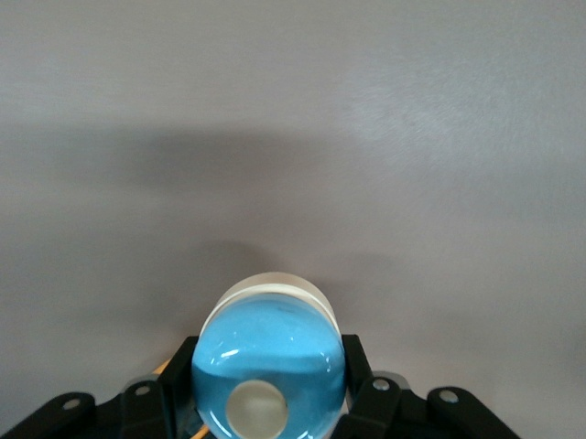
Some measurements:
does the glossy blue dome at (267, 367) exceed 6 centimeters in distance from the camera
Yes
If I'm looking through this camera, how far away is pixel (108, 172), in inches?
About 7.8 inches
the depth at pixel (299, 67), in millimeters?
About 184 millimeters
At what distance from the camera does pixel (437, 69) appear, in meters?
About 0.182 meters
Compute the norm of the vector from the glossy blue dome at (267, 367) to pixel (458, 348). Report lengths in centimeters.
About 15.3 centimeters
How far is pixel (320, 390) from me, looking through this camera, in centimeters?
About 11.8 centimeters
